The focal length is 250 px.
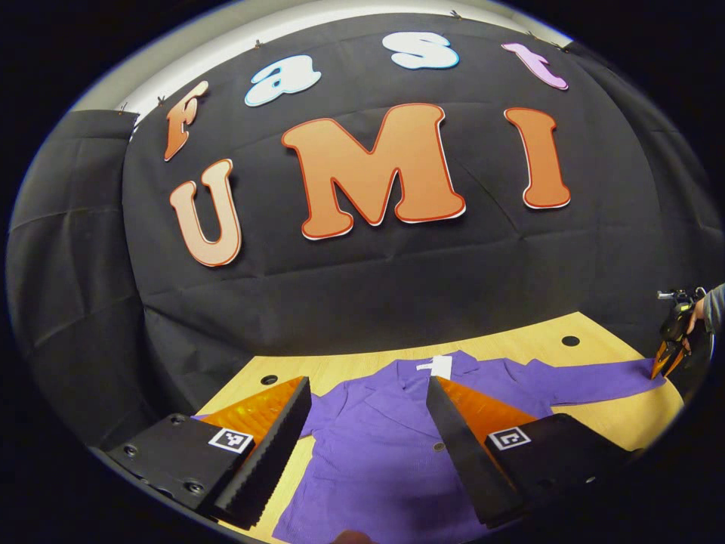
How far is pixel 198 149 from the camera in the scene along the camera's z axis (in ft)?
1.677

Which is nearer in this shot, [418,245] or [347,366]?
[418,245]

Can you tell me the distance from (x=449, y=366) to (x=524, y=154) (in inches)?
24.68

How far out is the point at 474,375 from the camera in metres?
0.482

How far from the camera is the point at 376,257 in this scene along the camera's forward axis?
22.53 inches

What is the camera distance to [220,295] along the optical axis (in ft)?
2.208

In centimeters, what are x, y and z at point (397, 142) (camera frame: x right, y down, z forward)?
(7.5, -31.7, 44.7)

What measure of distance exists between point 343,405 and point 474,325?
1.430ft

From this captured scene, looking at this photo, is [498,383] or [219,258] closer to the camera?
[498,383]

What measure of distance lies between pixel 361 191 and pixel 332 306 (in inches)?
13.79

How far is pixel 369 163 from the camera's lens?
0.475 meters

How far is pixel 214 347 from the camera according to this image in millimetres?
779

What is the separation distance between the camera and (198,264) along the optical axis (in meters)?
0.640

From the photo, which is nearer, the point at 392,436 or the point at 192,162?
the point at 392,436

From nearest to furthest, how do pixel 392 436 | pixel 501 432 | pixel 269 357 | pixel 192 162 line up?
1. pixel 501 432
2. pixel 392 436
3. pixel 192 162
4. pixel 269 357

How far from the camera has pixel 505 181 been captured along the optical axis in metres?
0.445

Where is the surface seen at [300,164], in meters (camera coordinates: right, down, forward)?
(-0.143, -0.285, 0.498)

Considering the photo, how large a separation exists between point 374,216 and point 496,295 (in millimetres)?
397

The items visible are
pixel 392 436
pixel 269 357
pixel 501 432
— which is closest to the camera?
pixel 501 432

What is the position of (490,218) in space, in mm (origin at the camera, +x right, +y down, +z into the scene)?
(291, -140, 483)

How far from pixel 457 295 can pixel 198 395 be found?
1.109m

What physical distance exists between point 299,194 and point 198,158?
38.4 centimetres

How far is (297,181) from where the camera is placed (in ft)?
1.702
